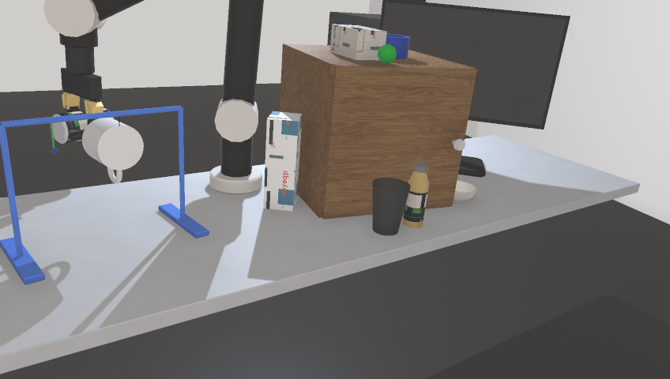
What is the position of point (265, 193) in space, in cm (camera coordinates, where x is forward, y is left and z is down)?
(117.9, 15.6, 0.8)

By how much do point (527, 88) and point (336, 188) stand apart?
71.0cm

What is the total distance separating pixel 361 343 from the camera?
1.825m

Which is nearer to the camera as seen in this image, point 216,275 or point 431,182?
point 216,275

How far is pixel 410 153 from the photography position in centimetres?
119.0

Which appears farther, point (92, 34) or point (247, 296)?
point (92, 34)

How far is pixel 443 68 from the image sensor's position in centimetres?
114.3

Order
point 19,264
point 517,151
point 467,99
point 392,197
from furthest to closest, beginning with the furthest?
point 517,151
point 467,99
point 392,197
point 19,264

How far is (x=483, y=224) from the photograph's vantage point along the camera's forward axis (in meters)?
1.217

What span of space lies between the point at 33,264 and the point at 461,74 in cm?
91.3

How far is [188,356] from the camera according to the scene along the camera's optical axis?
1.690 meters

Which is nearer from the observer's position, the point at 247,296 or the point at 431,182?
the point at 247,296

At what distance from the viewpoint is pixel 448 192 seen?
1.276m

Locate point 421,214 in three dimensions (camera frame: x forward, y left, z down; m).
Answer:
(1.157, -0.189, 0.054)

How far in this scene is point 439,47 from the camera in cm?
150.8

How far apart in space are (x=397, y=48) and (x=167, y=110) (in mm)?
538

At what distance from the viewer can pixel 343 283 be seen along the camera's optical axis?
2.187 meters

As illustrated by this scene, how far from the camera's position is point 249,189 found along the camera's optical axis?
1.263m

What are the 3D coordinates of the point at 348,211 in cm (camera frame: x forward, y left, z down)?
(118.1, -3.1, 4.9)

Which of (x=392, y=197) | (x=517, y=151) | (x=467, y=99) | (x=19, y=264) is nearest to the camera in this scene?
(x=19, y=264)

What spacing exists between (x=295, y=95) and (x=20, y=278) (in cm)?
68.3

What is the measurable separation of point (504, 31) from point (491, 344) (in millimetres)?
1081

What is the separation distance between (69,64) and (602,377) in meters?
1.829
